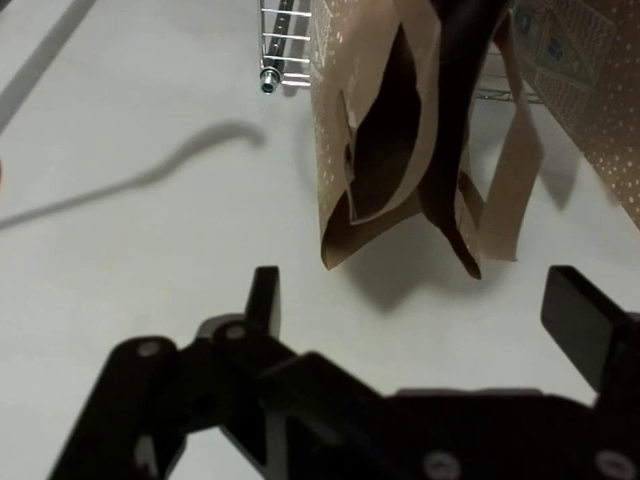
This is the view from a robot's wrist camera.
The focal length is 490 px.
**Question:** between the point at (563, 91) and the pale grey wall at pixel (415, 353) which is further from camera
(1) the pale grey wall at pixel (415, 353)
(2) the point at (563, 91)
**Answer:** 1

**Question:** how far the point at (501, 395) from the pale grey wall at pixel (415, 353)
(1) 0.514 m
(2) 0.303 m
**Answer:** 1

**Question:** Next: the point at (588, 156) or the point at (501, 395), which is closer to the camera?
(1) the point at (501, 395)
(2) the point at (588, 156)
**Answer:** 1

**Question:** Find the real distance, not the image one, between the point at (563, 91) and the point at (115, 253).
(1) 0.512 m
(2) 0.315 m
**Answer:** 1

